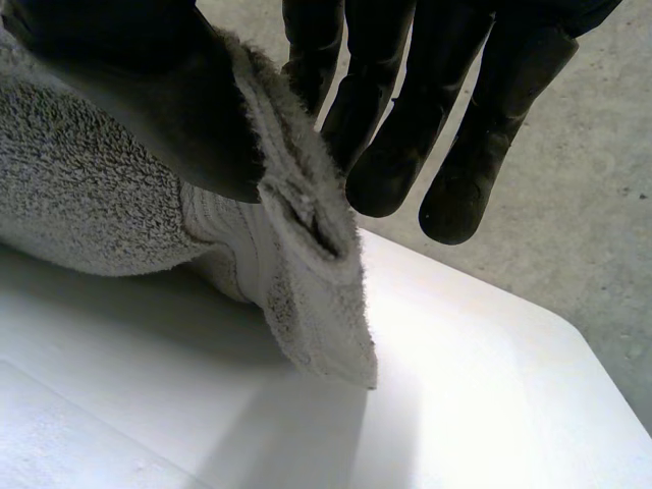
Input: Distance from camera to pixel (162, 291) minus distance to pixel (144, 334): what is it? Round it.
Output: 5 centimeters.
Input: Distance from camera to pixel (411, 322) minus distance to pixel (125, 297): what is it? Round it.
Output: 13 centimeters.
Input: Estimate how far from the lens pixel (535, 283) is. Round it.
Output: 64 centimeters.
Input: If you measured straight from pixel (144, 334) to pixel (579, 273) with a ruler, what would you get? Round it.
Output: 63 centimeters.
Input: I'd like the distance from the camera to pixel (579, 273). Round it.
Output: 62 centimeters.
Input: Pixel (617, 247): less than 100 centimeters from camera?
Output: Yes.
